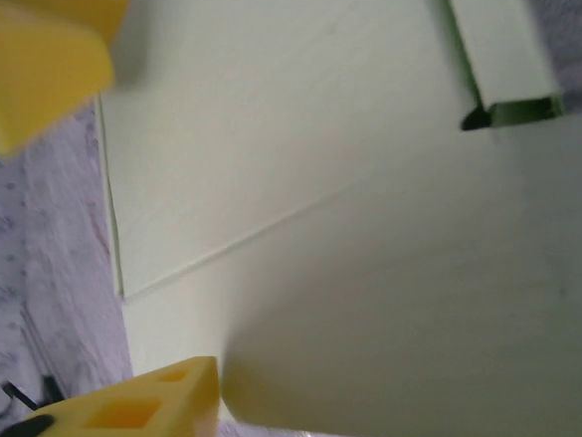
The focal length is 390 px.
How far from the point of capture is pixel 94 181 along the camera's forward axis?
1.036 ft

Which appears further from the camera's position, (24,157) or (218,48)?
(24,157)

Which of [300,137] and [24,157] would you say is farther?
[24,157]

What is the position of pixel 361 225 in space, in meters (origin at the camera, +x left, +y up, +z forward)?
(-0.012, -0.001, 0.065)

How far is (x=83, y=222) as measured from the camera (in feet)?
1.133

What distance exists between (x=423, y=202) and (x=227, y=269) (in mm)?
49

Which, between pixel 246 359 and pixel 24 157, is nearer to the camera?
pixel 246 359

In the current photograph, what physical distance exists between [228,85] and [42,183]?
0.485 meters

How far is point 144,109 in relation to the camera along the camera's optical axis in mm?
142

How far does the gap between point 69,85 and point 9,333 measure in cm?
70.7

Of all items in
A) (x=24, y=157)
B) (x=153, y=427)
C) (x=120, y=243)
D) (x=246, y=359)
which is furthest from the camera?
(x=24, y=157)

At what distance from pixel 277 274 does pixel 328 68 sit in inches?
1.59

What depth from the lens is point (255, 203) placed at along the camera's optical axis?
0.083m

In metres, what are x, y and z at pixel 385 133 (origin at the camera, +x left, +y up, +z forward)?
(-0.015, 0.014, 0.063)

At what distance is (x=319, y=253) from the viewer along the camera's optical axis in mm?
71

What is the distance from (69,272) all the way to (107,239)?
0.133 meters

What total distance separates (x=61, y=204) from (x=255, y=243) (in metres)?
0.398

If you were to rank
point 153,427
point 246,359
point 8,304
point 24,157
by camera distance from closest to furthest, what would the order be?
point 153,427, point 246,359, point 24,157, point 8,304

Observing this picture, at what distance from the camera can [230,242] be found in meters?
0.089

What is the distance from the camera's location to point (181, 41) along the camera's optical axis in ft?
0.361

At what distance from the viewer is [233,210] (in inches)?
3.49

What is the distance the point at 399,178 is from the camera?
61 millimetres

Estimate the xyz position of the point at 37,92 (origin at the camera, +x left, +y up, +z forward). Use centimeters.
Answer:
(6.8, 3.4, 10.3)
